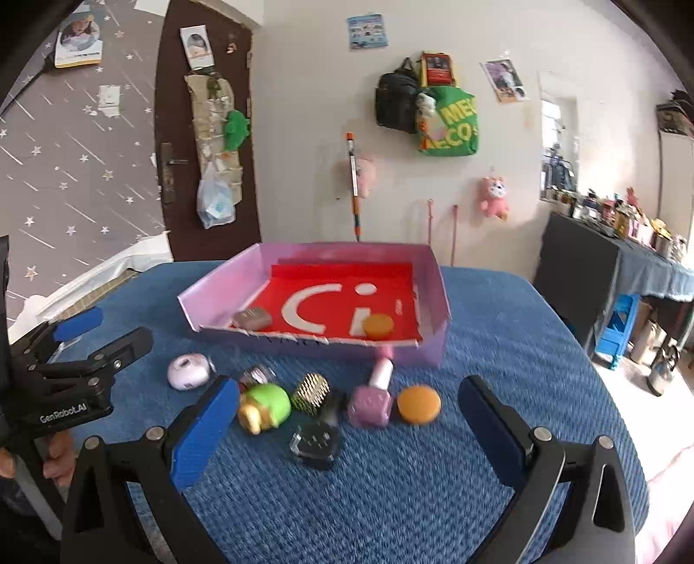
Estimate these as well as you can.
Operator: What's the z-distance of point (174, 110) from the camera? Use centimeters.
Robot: 71.4 cm
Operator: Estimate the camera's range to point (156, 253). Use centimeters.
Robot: 76.9 cm
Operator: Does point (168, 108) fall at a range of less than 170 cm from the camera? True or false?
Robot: true
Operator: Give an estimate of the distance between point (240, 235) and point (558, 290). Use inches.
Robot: 72.6 in
